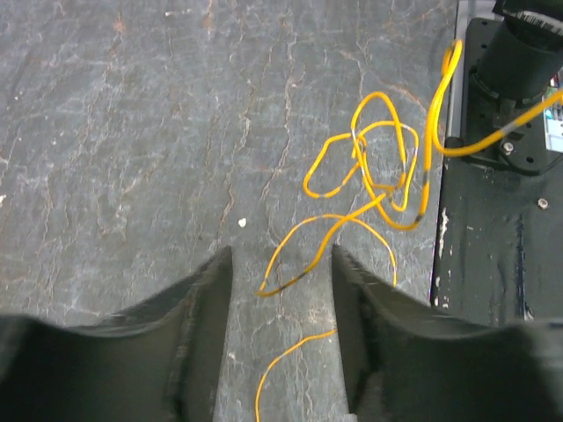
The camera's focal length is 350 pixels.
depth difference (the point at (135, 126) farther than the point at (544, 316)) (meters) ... 0.081
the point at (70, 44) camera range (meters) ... 0.371
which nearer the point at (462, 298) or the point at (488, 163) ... point at (462, 298)
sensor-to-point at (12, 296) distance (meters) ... 0.245
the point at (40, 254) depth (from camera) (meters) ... 0.260
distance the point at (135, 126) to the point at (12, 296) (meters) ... 0.168
